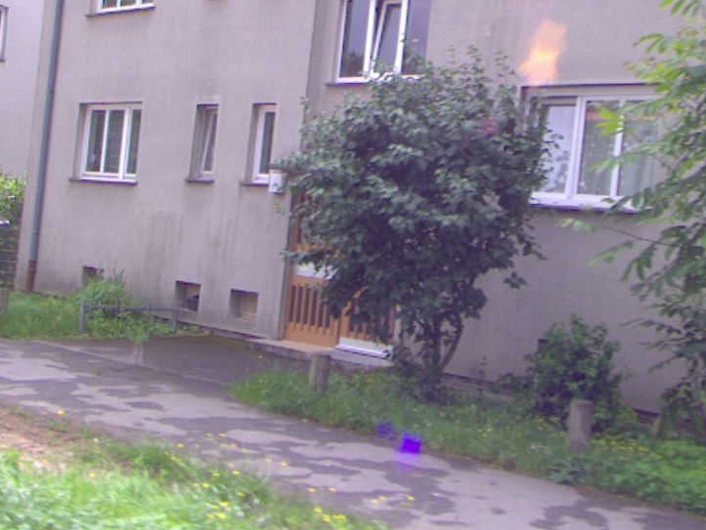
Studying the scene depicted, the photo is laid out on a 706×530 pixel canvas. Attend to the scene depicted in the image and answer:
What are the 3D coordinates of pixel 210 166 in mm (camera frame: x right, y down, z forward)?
(-2079, -1391, 14471)

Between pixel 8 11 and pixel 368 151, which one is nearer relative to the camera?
pixel 368 151

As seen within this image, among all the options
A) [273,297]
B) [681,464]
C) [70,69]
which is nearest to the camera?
[681,464]

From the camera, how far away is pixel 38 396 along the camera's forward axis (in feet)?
26.7

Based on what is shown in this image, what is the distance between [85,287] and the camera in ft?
52.1

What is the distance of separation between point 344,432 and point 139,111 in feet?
29.8

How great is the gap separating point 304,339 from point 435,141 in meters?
4.83

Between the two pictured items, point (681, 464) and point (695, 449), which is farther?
point (695, 449)

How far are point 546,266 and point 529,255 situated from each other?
1136mm

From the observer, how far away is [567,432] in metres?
8.35

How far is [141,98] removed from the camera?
15167 mm

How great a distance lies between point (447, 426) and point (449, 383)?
316 cm

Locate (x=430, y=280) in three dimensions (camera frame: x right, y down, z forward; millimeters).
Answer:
(696, 135, 8475)

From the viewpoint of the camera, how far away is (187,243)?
14230 mm

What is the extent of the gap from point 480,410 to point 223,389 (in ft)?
8.29

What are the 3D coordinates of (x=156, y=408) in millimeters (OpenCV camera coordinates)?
(-1577, 1130, 7984)

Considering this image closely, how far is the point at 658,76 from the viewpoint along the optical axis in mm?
6315

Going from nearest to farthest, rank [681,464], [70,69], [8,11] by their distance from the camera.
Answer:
[681,464]
[70,69]
[8,11]

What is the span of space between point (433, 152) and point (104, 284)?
7048 millimetres

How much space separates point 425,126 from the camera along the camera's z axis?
27.3 ft

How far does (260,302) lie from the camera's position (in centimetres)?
1309

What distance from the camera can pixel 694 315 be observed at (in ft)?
28.0
